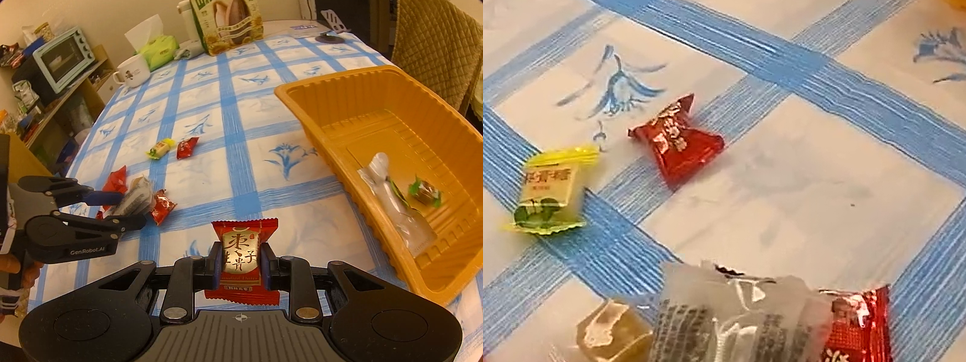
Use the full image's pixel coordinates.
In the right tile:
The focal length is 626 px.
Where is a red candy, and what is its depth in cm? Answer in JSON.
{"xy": [677, 141], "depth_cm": 22.6}
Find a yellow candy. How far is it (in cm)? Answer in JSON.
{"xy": [550, 194], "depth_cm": 22.4}
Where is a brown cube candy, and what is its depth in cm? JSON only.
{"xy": [612, 340], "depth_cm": 18.5}
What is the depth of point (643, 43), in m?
0.290
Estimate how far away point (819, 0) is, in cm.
29.6
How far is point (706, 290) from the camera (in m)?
0.169
